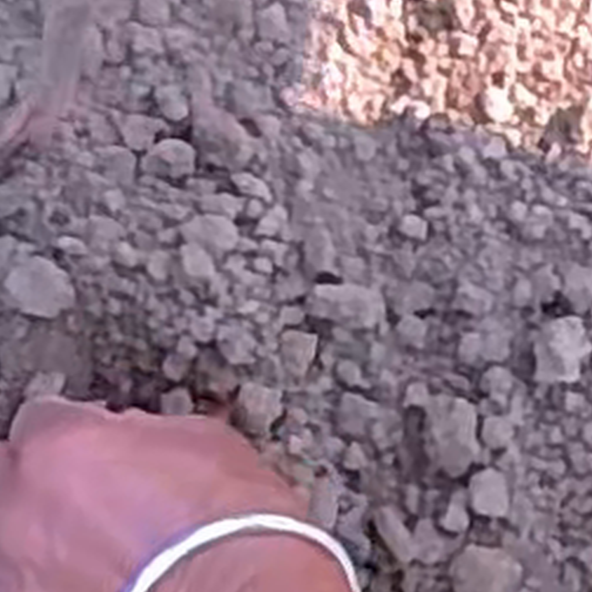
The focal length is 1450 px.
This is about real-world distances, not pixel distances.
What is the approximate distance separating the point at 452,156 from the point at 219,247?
82 millimetres

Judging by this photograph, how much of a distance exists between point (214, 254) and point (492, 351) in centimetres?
9.5

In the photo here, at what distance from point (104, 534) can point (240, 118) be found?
0.164 meters

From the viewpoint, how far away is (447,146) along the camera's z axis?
0.482 meters

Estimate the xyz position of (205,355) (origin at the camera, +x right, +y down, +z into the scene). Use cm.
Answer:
(-2.9, 1.9, 47.8)

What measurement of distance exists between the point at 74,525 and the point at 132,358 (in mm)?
105

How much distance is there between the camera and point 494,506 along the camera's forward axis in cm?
45.2

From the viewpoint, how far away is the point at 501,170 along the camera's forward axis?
479mm

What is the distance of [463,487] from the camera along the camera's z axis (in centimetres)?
45.4

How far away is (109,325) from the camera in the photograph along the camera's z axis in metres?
0.480

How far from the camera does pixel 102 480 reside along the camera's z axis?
0.389 m

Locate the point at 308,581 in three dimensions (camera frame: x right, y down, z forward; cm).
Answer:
(0.4, 7.2, 37.6)

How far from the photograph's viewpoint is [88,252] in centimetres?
47.7

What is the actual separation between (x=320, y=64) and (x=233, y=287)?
83mm

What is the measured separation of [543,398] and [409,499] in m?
0.053

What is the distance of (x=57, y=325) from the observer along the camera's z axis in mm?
478

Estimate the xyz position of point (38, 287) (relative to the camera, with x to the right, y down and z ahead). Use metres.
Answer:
(-0.080, -0.003, 0.465)

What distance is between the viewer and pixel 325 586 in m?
0.376
